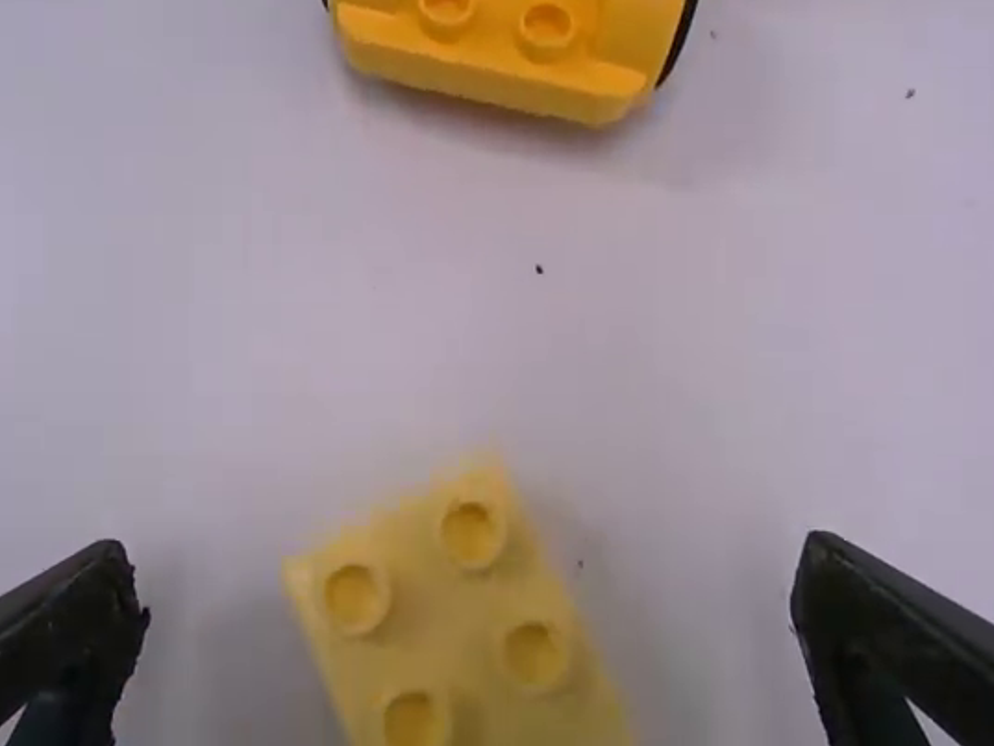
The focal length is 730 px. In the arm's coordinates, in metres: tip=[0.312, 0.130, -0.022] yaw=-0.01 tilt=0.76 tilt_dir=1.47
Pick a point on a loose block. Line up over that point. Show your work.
Loose block: pixel (456, 619)
Going straight down, the gripper lands at: (466, 578)
Gap right in the picture ≈ -0.001 m
Gap up in the picture ≈ -0.005 m
Picture right, in the arm's axes = (cos(yaw), sin(yaw)) = (cos(-0.01), sin(-0.01)) = (1.000, -0.010)
Picture up, in the arm's axes = (-sin(yaw), cos(yaw)) = (0.010, 1.000)
Move = gap right × picture right + gap up × picture up = -0.001 × (1.000, -0.010) + (-0.005) × (0.010, 1.000) = (-0.001, -0.005) m
New position = tip + move = (0.312, 0.130) + (-0.001, -0.005) = (0.311, 0.125) m
Length of the move = √((-0.001)² + (-0.005)²) = 0.005 m
Lined up already (within 0.02 m)? 0.005 < 0.02, so yes
